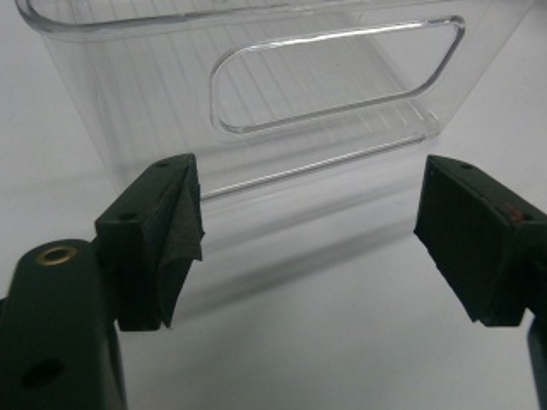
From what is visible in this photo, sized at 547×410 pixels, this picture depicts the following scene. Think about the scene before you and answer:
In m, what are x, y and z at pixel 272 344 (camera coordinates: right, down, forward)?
(0.000, 0.049, 0.129)

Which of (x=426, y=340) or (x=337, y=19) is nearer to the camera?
(x=337, y=19)

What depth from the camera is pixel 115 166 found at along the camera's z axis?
0.12 metres

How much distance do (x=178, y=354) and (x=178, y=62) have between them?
0.09 meters

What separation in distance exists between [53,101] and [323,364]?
15.9 centimetres

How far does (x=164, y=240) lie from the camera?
0.09 m

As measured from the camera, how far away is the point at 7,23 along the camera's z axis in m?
0.19

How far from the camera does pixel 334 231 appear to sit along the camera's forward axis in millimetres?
153

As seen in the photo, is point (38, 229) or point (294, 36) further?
point (38, 229)

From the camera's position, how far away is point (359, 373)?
0.13 meters

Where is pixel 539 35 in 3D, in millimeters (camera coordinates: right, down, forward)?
(185, -118, 246)

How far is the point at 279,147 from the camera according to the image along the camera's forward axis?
6.65 inches

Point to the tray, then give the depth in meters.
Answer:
(142, 110), 0.101 meters

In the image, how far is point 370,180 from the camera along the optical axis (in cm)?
16.8

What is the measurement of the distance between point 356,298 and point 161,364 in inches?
2.85

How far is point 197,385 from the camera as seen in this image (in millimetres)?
121

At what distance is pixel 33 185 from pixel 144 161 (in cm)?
5.8

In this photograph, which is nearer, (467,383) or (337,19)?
(337,19)
